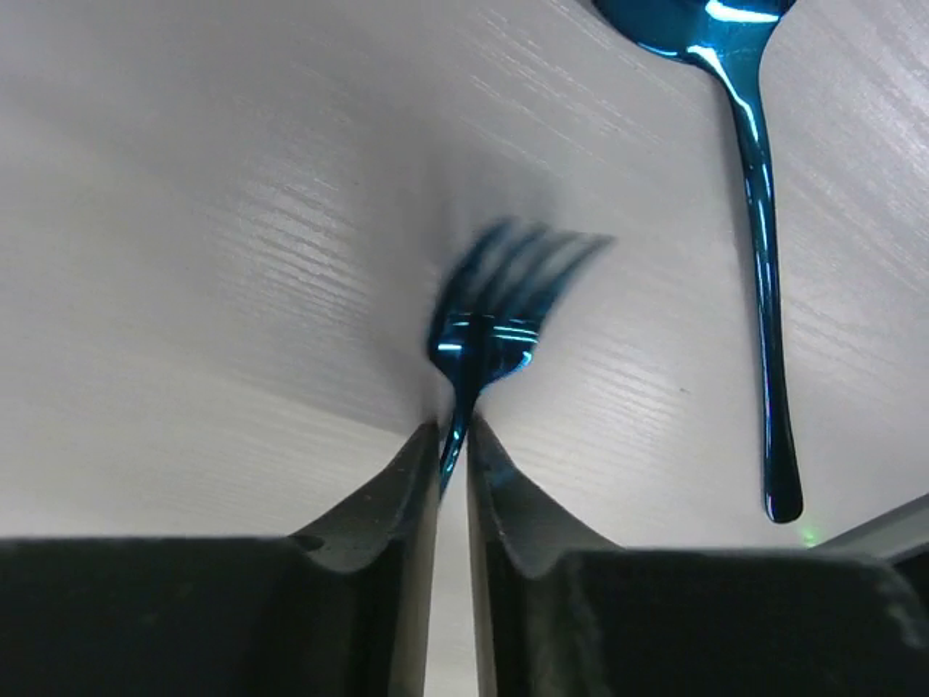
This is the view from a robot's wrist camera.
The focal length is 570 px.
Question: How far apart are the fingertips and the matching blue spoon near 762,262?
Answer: 8.2 centimetres

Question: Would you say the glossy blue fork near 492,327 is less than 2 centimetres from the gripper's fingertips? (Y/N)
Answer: N

